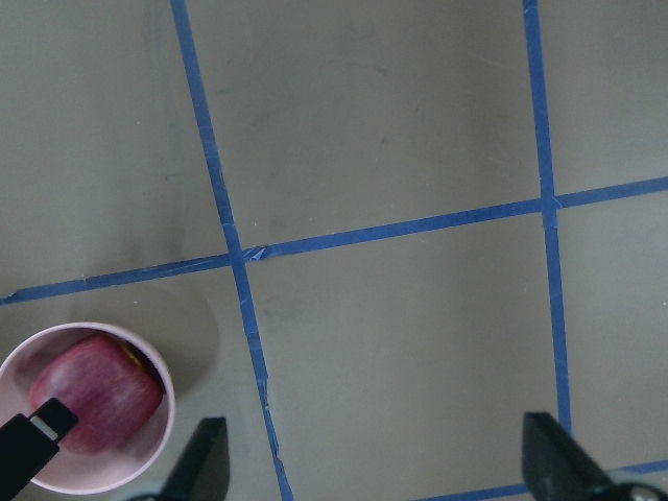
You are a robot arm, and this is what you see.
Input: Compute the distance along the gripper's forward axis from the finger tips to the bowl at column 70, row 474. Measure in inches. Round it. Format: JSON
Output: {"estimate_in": 7}
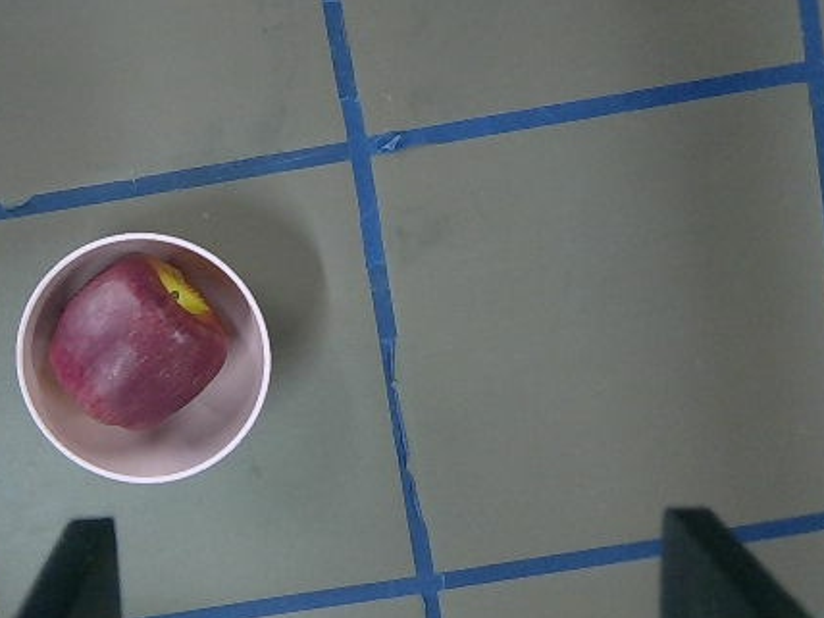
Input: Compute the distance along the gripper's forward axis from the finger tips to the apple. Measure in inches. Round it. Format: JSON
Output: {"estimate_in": 10}
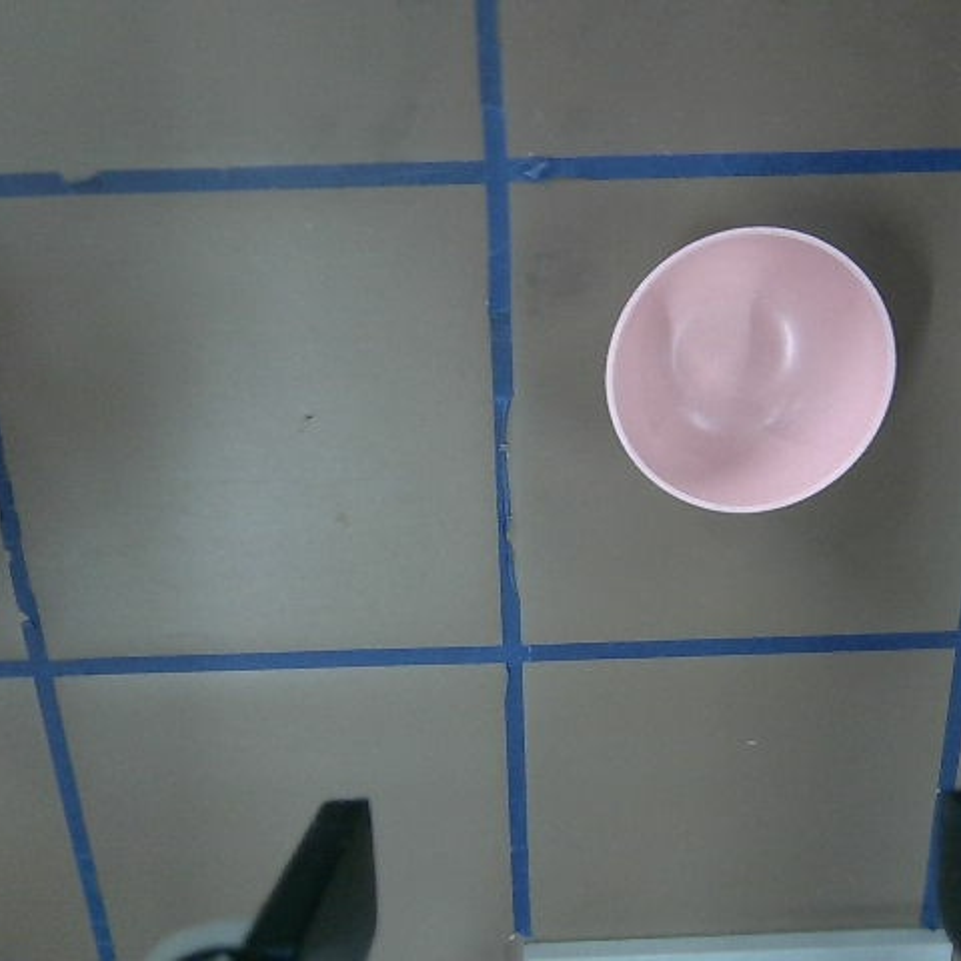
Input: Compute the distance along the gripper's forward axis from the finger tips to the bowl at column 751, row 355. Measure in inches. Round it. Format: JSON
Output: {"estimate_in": 11}
